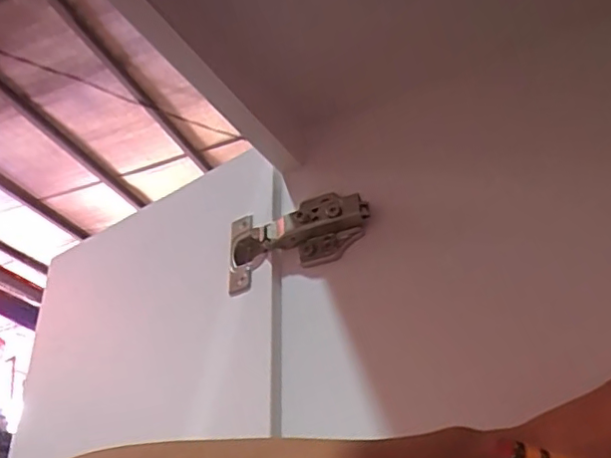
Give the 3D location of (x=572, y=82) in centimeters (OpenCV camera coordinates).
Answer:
(20.2, -11.1, 44.1)

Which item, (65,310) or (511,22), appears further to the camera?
(65,310)

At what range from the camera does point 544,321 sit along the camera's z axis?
57.3cm

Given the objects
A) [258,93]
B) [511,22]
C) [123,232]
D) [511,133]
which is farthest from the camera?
[258,93]

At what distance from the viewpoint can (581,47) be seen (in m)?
0.426

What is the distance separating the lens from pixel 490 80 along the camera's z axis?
1.395 feet

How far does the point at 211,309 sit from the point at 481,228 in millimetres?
343

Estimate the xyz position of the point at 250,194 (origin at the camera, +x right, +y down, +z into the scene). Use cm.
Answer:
(-5.0, -3.1, 51.7)

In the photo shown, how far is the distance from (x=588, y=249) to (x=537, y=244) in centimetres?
4.8

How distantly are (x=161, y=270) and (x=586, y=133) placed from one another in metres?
0.449

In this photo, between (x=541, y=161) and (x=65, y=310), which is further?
(x=65, y=310)

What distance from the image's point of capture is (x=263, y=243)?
422mm

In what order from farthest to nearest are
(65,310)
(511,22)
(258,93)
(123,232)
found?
(258,93), (65,310), (123,232), (511,22)

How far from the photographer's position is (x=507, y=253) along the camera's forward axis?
538 millimetres

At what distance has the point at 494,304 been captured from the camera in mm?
571

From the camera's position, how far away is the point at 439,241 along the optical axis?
0.518 metres

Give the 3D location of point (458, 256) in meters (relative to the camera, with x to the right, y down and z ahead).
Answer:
(0.143, 0.026, 0.538)

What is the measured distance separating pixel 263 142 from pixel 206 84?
0.082 m

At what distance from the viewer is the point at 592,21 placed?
41.4 cm

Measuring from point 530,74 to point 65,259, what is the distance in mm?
527

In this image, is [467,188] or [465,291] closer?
[467,188]

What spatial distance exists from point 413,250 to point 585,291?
180mm

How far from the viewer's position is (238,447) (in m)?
0.279
